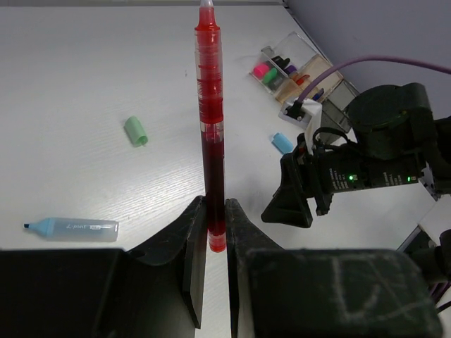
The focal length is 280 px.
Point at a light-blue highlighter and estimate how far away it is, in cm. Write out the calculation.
Position in the image: (71, 228)
Edges: (71, 218), (71, 240)
Span in the image = 240 - 218 = 22 px
Actual span ≈ 2.7 cm
Distance = focal length * actual span / span in the image = 280 * 2.7 / 22 = 34.4 cm
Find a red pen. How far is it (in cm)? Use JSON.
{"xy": [210, 127], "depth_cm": 10.4}
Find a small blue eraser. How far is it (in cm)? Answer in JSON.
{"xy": [282, 143], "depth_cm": 53.2}
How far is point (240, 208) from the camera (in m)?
0.12
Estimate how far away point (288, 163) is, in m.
0.34
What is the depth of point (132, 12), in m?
0.54
